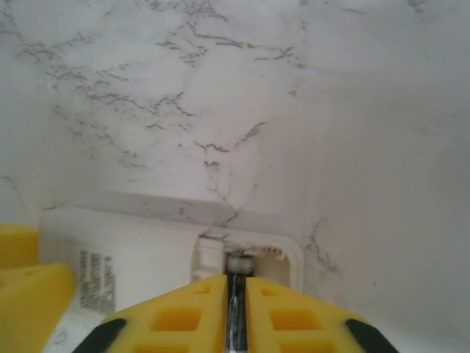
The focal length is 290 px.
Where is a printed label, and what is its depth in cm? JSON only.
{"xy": [97, 279], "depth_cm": 12.2}
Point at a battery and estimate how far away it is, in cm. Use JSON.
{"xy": [240, 266], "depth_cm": 10.0}
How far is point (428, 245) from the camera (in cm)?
8.8
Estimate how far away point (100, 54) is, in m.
0.144
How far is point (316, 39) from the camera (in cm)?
10.1
